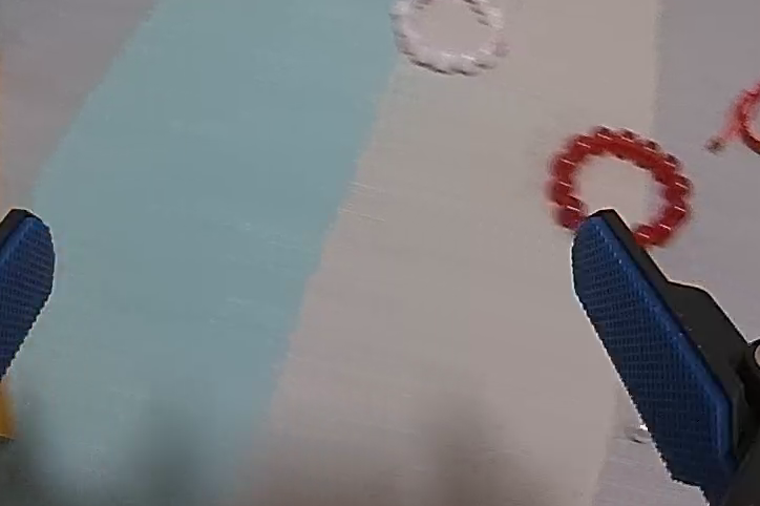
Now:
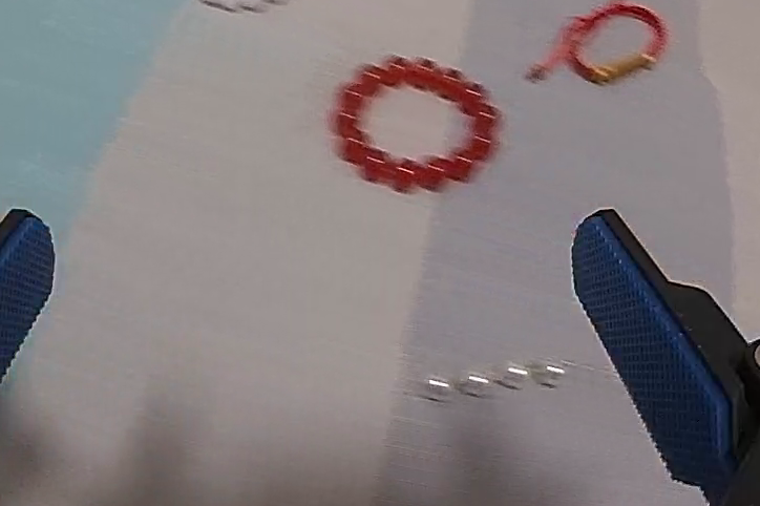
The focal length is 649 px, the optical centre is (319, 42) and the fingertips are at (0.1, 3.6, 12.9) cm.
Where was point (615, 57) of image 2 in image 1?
out of view
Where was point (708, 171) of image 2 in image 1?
out of view
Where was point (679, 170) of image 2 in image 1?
out of view
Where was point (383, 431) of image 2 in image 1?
[597, 473]
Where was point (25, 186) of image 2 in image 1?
[253, 246]
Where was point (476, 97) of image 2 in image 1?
[670, 167]
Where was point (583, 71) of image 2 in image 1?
[752, 143]
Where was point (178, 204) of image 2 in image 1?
[414, 267]
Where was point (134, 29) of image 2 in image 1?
[350, 88]
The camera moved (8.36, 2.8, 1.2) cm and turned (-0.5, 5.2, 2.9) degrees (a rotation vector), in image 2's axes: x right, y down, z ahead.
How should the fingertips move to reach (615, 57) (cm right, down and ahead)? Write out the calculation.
Match in image 1: out of view, so can't triangulate
Depth ≈ 32.8 cm
Right of the camera ≈ 16.1 cm
Down from the camera ≈ 0.8 cm
Offset = (right, down, depth) − fingertips = (16.1, 0.8, 32.8) − (0.1, 3.6, 12.9) = (16.0, -2.8, 19.9) cm
Between the fingers? no
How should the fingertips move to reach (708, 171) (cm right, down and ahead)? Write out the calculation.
Match in image 1: out of view, so can't triangulate
Depth ≈ 28.0 cm
Right of the camera ≈ 19.6 cm
Down from the camera ≈ 6.5 cm
Offset = (right, down, depth) − fingertips = (19.6, 6.5, 28.0) − (0.1, 3.6, 12.9) = (19.5, 2.9, 15.1) cm
Between the fingers? no
